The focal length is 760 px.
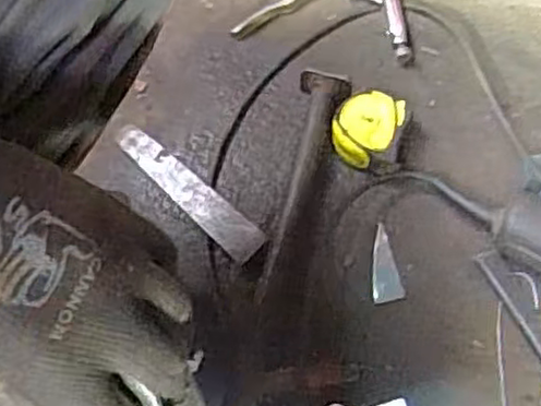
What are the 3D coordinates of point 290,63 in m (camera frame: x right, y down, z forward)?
(0.020, -0.135, 0.728)

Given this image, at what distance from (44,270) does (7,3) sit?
0.124 m

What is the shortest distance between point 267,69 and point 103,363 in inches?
20.13

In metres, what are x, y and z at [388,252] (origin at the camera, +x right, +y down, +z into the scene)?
(0.103, 0.043, 0.650)

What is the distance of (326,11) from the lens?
0.755m

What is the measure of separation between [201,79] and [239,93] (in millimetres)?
42

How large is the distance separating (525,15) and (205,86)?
0.332 meters

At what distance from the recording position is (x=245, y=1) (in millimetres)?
768

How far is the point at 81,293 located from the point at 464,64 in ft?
1.854

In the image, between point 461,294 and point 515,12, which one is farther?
point 515,12

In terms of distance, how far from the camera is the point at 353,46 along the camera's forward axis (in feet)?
2.393

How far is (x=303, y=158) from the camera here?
2.265ft

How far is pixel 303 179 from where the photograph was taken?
685 mm

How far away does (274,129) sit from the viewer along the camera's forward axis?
0.709 metres

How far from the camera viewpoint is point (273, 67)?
0.732 meters

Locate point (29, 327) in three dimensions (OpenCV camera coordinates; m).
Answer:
(-0.074, 0.038, 0.239)

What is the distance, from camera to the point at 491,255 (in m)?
0.638

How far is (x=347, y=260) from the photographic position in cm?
65.6

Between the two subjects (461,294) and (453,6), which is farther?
(453,6)

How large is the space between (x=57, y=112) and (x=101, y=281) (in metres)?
0.133
